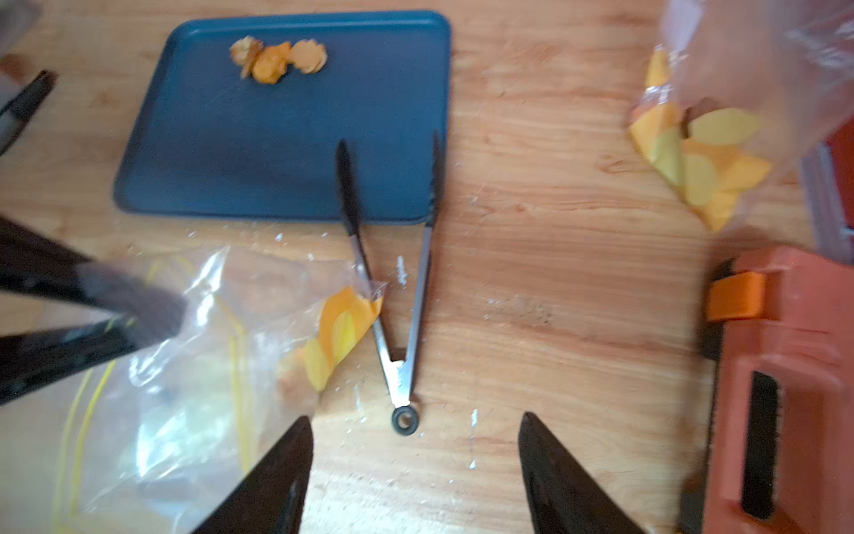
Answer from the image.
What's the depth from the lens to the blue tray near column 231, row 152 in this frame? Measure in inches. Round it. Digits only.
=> 14
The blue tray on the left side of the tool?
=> yep
